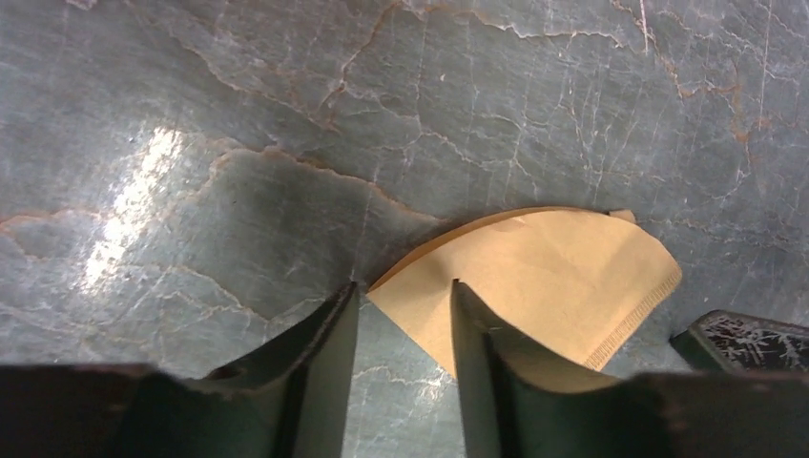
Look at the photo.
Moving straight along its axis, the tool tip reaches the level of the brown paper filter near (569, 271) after 0.7 in.
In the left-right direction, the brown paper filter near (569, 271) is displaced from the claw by 2.8 in to the right.
